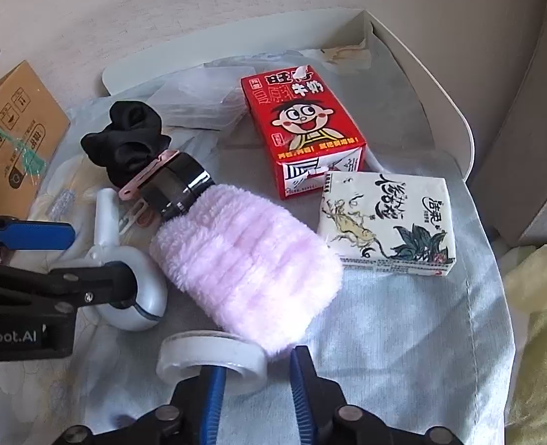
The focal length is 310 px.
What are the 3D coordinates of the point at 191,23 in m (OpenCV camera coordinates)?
(-0.074, -0.198, 0.243)

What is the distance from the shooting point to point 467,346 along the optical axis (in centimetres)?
11.0

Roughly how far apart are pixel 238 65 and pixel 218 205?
0.594 feet

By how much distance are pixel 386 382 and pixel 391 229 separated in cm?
6.8

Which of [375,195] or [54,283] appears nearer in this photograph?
[54,283]

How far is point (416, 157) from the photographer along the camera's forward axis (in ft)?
0.560

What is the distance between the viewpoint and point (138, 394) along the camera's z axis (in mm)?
124

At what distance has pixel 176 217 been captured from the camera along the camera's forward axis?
0.481 ft

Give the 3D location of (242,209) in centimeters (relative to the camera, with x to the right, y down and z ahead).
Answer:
(-1.3, -0.6, 12.9)

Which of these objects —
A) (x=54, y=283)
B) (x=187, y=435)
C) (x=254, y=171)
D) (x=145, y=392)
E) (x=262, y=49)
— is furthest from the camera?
(x=262, y=49)

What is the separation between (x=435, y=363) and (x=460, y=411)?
26mm

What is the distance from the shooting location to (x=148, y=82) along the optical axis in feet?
0.928

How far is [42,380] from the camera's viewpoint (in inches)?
5.24

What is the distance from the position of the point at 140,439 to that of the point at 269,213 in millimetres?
95

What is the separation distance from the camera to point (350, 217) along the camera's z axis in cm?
13.5

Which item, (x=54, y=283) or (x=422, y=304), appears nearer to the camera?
(x=54, y=283)

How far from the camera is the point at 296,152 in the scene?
148mm
